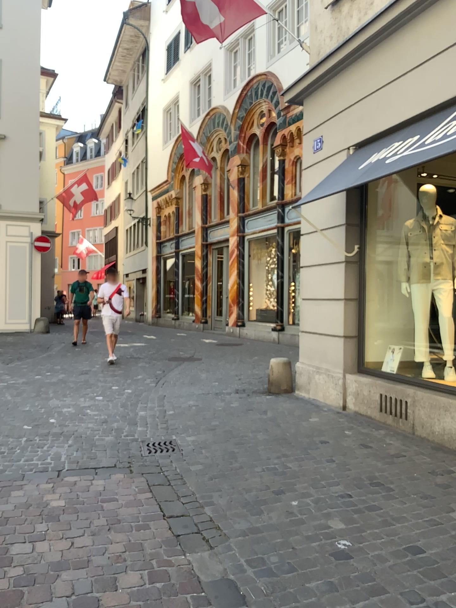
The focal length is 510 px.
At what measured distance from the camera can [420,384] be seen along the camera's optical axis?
14.6 feet

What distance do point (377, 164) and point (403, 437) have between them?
7.61 feet

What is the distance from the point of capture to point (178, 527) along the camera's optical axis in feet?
9.39

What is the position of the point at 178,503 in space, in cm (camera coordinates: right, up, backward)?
(-32, -125, -318)

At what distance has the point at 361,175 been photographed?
14.1 ft

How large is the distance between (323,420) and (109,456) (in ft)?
6.79

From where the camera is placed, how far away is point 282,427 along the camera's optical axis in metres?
4.76

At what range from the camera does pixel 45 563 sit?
2.42 m

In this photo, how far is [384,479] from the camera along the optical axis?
3.47m

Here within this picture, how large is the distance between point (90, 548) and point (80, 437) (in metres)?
2.01

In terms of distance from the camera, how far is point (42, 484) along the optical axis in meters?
3.36

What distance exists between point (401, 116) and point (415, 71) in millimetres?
379

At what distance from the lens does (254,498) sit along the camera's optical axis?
323cm

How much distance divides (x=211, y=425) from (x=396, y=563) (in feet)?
8.57

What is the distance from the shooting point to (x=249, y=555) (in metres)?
2.55

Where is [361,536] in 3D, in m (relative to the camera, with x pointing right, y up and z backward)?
(0.70, -1.24, -2.71)

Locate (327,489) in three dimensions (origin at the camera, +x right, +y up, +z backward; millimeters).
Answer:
(645, -1221, -3342)
